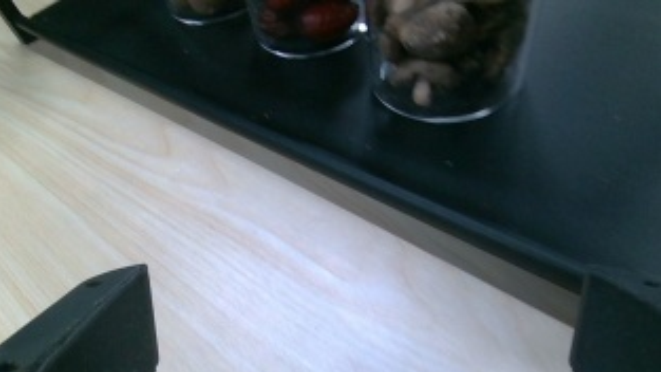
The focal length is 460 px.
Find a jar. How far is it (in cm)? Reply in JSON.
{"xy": [448, 45], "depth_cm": 16.2}
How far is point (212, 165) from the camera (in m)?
0.21
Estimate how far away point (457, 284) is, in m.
0.15
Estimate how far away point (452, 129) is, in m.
0.18
